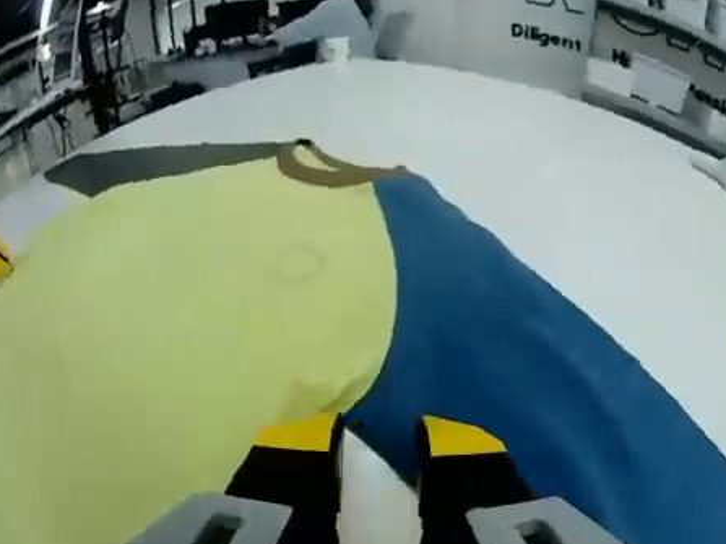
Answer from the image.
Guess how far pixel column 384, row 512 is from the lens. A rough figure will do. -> 10 cm from the camera.
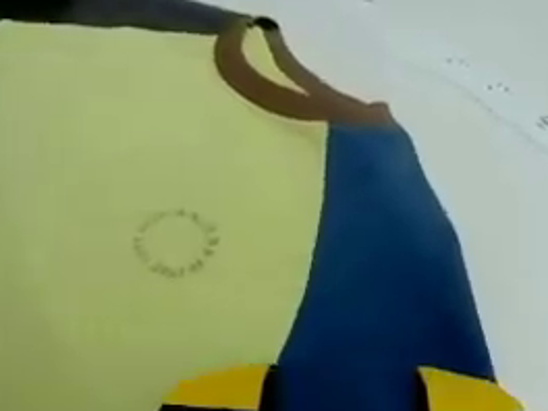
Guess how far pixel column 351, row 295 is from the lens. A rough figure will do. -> 16 cm from the camera.
